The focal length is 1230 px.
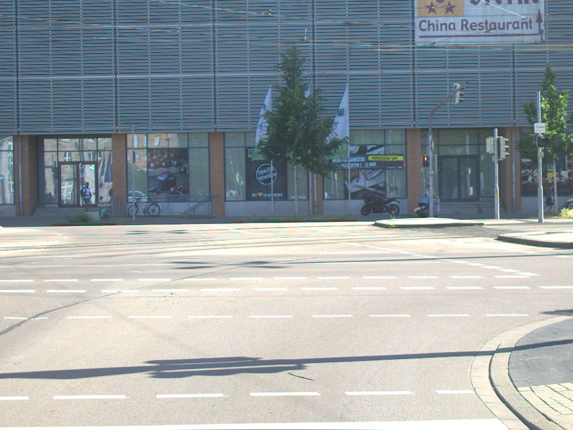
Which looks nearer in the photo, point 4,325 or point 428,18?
point 4,325

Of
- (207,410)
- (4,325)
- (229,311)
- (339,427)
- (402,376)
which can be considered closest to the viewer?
(339,427)

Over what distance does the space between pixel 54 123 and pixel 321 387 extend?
193 feet

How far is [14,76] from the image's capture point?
218 feet

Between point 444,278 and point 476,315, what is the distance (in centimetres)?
437

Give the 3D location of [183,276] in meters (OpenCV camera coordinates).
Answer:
(-1.63, 0.96, 19.50)

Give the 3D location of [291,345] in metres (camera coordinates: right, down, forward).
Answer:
(0.05, 1.24, 11.73)

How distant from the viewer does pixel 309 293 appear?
16.7 metres

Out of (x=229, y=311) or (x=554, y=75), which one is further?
(x=554, y=75)

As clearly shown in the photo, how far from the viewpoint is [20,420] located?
799 cm

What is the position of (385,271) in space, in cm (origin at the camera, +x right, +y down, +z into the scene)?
(165, 93, 2049)

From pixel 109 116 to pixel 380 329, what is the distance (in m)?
54.9

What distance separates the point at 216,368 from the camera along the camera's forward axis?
10.4 m

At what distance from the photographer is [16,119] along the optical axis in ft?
218

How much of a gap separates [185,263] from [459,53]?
4617cm

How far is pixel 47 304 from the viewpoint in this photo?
15374 mm

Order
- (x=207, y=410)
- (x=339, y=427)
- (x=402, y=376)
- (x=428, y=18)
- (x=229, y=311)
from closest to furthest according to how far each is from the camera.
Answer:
(x=339, y=427) → (x=207, y=410) → (x=402, y=376) → (x=229, y=311) → (x=428, y=18)

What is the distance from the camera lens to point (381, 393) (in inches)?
367

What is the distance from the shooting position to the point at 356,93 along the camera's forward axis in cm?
6428

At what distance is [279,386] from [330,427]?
1.64 meters

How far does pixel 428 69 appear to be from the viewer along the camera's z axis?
66.0 meters

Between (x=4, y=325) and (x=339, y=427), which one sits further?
(x=4, y=325)

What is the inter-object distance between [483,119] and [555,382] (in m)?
57.3
